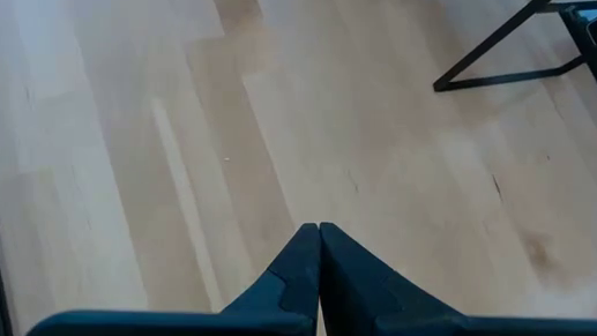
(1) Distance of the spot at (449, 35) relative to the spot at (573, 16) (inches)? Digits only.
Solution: 8.4
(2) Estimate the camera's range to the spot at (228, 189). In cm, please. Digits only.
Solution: 34.9
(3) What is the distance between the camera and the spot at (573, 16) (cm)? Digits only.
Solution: 54.3
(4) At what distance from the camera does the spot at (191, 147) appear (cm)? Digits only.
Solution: 35.1
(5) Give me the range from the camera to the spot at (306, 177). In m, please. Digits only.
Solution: 0.373
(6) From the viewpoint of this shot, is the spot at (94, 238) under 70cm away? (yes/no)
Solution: Yes
